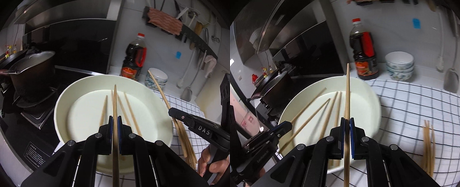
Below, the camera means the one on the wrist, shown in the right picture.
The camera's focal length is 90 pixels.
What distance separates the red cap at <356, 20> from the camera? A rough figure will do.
26cm.
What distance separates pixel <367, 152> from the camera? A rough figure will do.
6cm.
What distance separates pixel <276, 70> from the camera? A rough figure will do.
62cm.
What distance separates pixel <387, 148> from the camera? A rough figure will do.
6cm.
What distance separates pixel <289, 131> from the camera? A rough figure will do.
24cm.
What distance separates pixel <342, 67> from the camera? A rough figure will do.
44cm.
